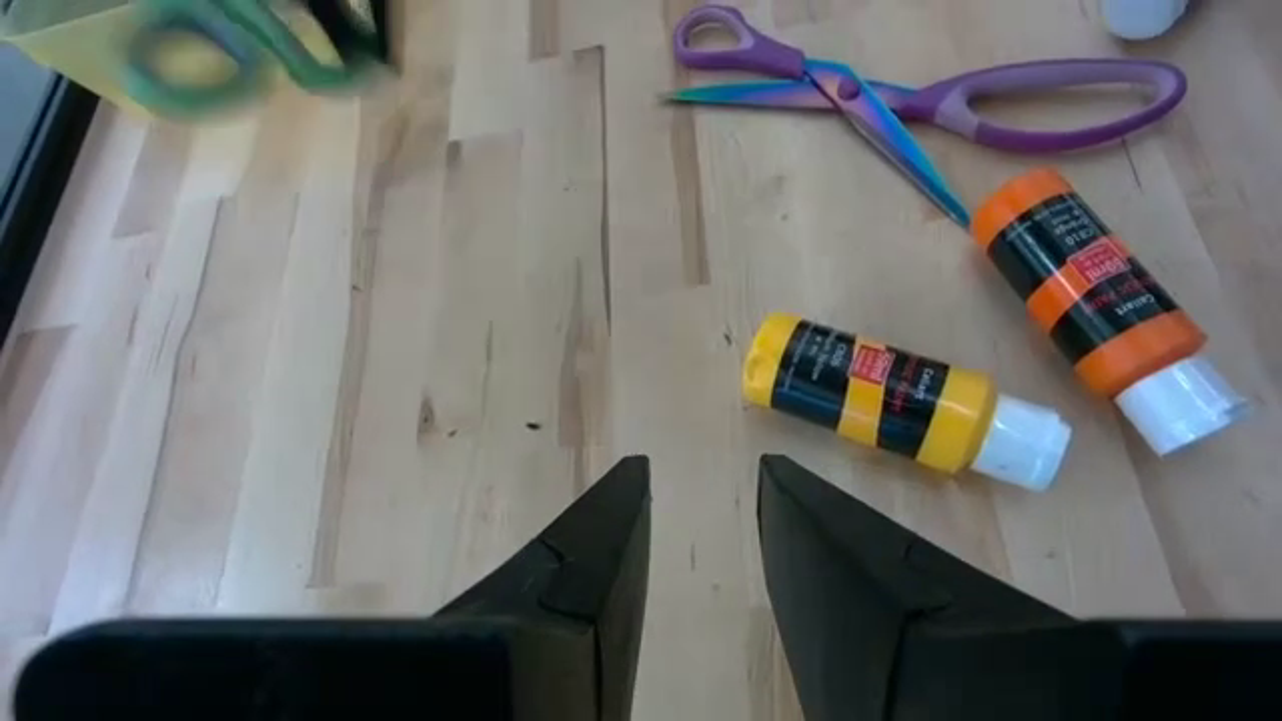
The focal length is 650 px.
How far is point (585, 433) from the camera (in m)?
0.258
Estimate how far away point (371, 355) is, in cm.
29.8
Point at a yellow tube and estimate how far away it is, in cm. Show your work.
Pixel: (910, 407)
Edges: (750, 352), (1062, 455)
Size in the image = sqrt((1062 - 750)**2 + (455 - 352)**2) = 329 px
Real size ~ 9.8 cm
Depth = focal length * real size / size in the image = 650 * 9.8 / 329 = 19.4 cm
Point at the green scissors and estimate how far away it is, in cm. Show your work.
Pixel: (229, 31)
Edges: (127, 58), (387, 58)
Size in the image = 387 - 127 = 260 px
Real size ~ 14.9 cm
Depth = focal length * real size / size in the image = 650 * 14.9 / 260 = 37.2 cm
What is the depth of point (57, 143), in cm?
41.1
